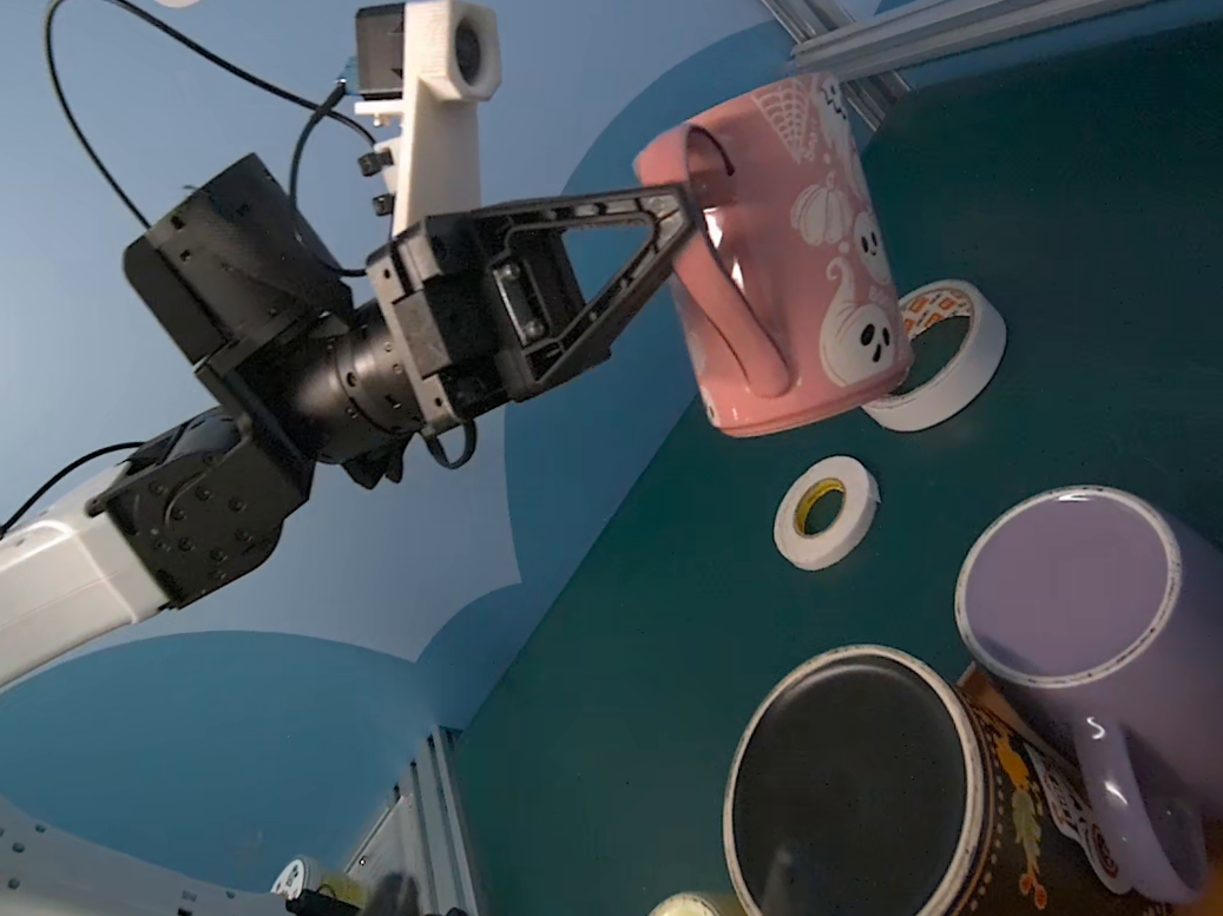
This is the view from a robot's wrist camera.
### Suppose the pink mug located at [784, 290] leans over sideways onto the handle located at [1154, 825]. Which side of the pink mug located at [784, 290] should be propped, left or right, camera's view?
Right.

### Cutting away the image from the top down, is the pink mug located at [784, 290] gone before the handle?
Yes.

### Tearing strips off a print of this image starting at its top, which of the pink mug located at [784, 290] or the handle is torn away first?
The pink mug.

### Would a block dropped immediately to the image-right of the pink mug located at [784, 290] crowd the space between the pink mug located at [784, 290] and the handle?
Yes.

